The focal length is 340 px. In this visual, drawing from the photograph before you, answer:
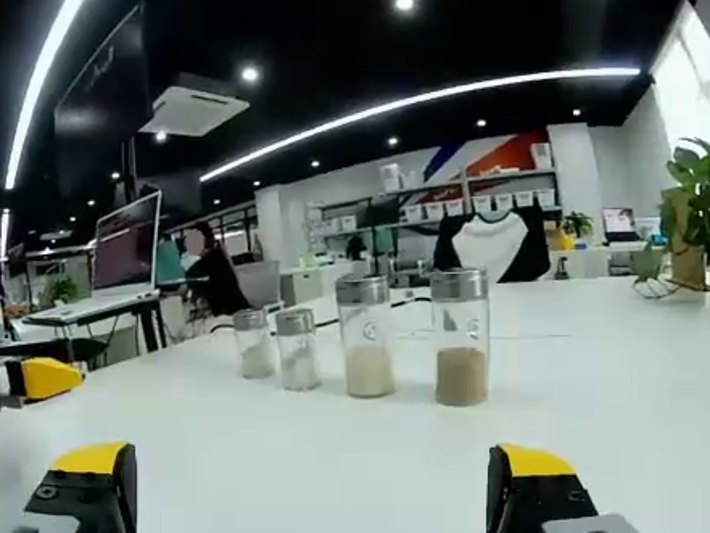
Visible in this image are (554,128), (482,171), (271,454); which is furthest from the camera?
(482,171)

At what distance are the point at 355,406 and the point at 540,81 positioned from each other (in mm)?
4893

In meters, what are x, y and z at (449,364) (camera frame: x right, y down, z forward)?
(0.087, 0.086, 0.288)

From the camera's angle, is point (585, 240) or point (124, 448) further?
point (585, 240)

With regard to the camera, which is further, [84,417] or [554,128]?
[554,128]

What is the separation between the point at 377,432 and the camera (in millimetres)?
257

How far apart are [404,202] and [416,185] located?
32.9 cm

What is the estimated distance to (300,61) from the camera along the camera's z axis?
2.99 metres

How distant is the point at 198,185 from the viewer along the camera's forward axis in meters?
1.98

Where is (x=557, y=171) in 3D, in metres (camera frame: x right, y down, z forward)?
(2.974, -1.422, 4.170)

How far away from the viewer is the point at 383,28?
8.495ft

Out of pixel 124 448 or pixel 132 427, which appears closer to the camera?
pixel 124 448

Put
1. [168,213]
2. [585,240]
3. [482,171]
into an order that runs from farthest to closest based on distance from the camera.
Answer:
[482,171] > [585,240] > [168,213]

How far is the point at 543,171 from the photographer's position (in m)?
4.22

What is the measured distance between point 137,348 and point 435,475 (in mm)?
2153

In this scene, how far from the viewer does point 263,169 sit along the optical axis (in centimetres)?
566.6

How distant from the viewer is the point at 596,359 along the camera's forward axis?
0.32 meters

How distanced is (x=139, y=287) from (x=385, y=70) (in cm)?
363.4

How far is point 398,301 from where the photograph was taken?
0.88 meters

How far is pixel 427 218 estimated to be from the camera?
17.124 ft

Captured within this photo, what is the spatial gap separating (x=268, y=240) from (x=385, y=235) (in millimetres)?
2420

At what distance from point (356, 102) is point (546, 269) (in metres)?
3.80

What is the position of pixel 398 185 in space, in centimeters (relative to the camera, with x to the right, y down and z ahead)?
(72.1, -130.9, 539.5)
